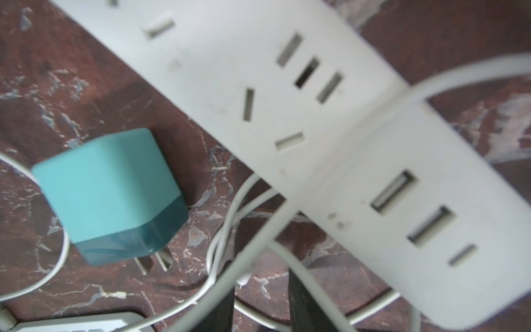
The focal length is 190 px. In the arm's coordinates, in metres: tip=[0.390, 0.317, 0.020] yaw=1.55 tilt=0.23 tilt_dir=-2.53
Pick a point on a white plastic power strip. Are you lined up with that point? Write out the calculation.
White plastic power strip: pixel (268, 70)
Spot straight below the gripper: (263, 261)
Offset right in the picture ≈ 0.005 m
Offset up in the picture ≈ 0.083 m
Picture right, in the arm's axes = (cos(yaw), sin(yaw)) = (cos(1.55), sin(1.55)) = (0.021, 1.000)
Picture up, in the arm's axes = (-sin(yaw), cos(yaw)) = (-1.000, 0.021)
Move = offset right · picture right + offset up · picture up = 0.005 · (0.021, 1.000) + 0.083 · (-1.000, 0.021) = (-0.083, 0.007) m
Goal = tip + move = (0.390, 0.317) + (-0.083, 0.007) = (0.307, 0.324) m
Distance to move = √((-0.083)² + 0.007²) = 0.083 m
Lined up (within 0.02 m)? 0.083 ≥ 0.02, so no
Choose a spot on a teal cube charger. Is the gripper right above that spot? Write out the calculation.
Teal cube charger: pixel (109, 187)
Spot straight below the gripper: (263, 261)
Offset right in the picture ≈ -0.051 m
Offset up in the picture ≈ 0.049 m
Picture right, in the arm's axes = (cos(yaw), sin(yaw)) = (cos(1.55), sin(1.55)) = (0.021, 1.000)
Picture up, in the arm's axes = (-sin(yaw), cos(yaw)) = (-1.000, 0.021)
Move = offset right · picture right + offset up · picture up = -0.051 · (0.021, 1.000) + 0.049 · (-1.000, 0.021) = (-0.050, -0.050) m
Goal = tip + move = (0.390, 0.317) + (-0.050, -0.050) = (0.340, 0.267) m
Distance to move = √((-0.050)² + (-0.050)²) = 0.071 m
Lined up (within 0.02 m)? 0.071 ≥ 0.02, so no
